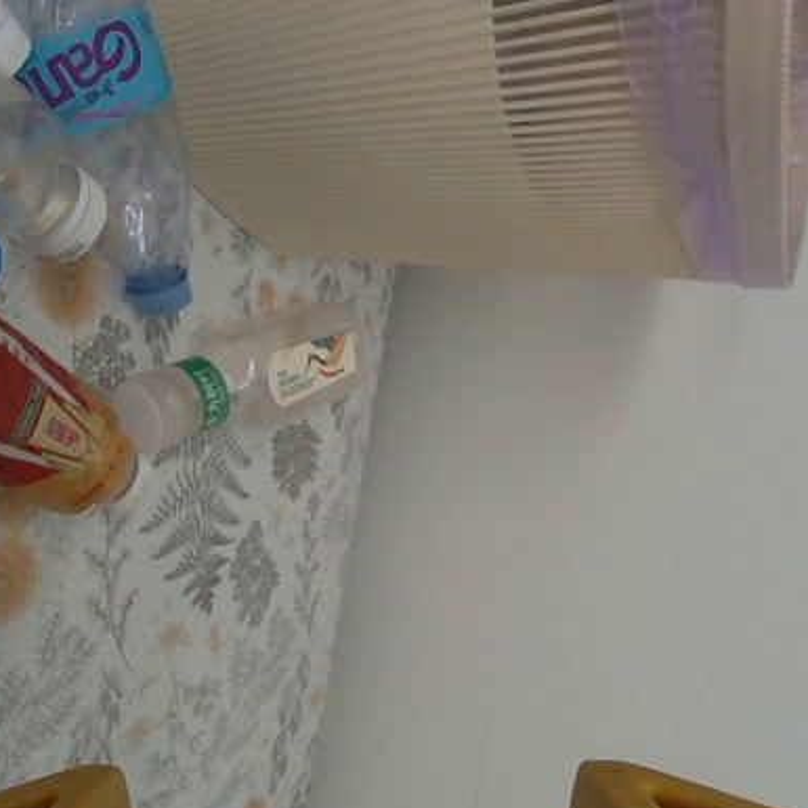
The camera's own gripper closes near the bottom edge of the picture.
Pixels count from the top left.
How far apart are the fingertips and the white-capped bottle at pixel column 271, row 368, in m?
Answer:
Approximately 0.383m
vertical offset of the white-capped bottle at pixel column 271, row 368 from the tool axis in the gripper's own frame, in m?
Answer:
Down 0.064m
